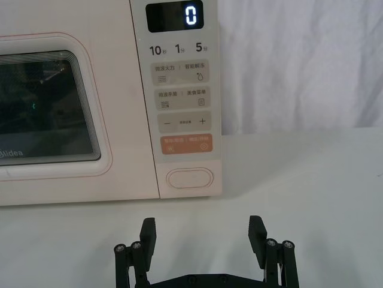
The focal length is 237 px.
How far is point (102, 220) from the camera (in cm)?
29.4
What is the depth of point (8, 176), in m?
0.295
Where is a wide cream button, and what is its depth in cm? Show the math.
Pixel: (190, 179)
Opposite edges: (166, 179), (213, 177)
Apparent span = sqrt((213 - 166)^2 + (179 - 177)^2) = 47 px
Real span: about 5.8 cm
Depth = focal length * real span / apparent span = 237 * 5.8 / 47 = 29.2 cm
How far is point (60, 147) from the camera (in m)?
0.284
